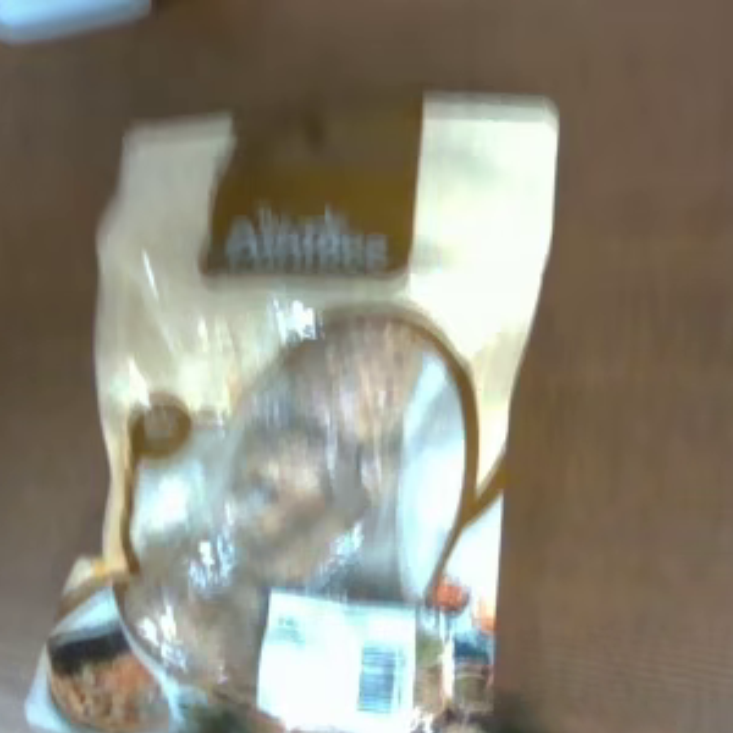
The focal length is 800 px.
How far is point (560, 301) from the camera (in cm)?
26.0
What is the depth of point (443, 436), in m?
0.252
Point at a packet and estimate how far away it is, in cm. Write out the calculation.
Position in the image: (323, 243)
Opposite edges: (103, 421), (501, 468)
Size in the image = sqrt((501 - 103)^2 + (468 - 421)^2) = 401 px
True size: about 14.2 cm
Distance from the camera = focal length * true size / size in the image = 800 * 14.2 / 401 = 28.3 cm
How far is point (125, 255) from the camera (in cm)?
29.7
